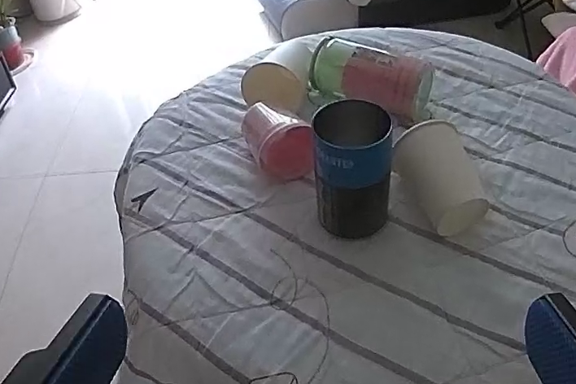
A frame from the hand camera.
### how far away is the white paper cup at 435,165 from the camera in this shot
About 43.4 cm.

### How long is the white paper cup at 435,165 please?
It comes to about 10.3 cm.

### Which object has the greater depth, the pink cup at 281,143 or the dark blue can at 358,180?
The pink cup, by depth.

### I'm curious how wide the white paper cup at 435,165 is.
I'd say 6.2 cm.

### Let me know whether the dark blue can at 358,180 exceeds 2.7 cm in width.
Yes.

